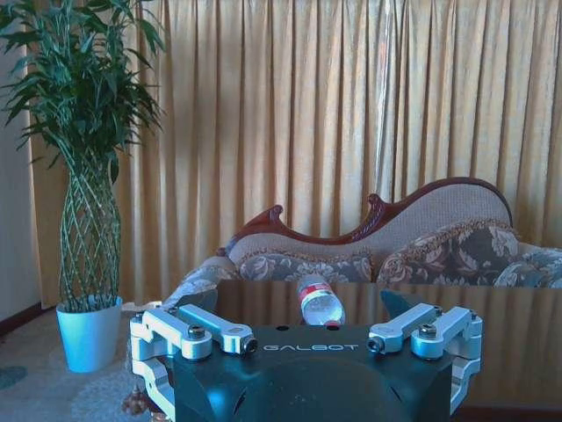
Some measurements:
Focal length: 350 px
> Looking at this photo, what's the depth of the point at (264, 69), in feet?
8.0 feet, roughly.
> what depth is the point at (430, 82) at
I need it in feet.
It's about 8.1 feet away.
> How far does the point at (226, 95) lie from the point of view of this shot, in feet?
Its depth is about 8.1 feet.
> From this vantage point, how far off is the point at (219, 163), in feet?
Approximately 8.3 feet.
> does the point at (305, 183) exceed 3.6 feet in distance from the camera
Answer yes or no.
yes
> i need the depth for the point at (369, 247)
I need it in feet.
6.3 feet, roughly.
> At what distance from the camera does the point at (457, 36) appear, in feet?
That's 8.0 feet.
